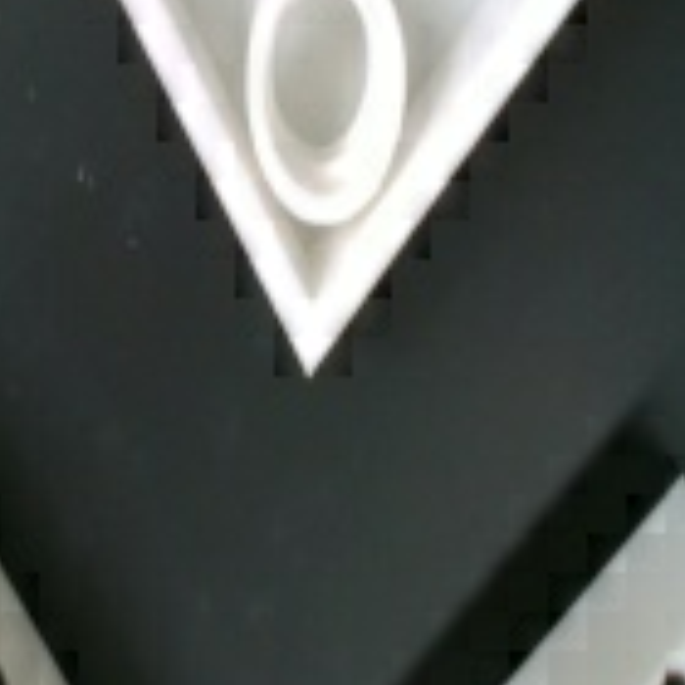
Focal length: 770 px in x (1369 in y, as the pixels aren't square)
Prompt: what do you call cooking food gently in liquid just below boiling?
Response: simmering

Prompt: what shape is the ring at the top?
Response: oval

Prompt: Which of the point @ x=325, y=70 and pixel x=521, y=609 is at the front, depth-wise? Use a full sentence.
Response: Of the point @ x=325, y=70 and pixel x=521, y=609, the lower depth value goes to the point @ x=325, y=70.

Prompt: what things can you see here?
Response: white pointed frame, oval ring, dark surface, pale corner pieces

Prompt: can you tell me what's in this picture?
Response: a white v-shaped piece with an oval ring inside it points down over a dark surface, with pale angled edges in the bottom corners.

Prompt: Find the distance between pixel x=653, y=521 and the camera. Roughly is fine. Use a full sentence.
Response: From the viewpoint of this photo, pixel x=653, y=521 is 8 inches away.

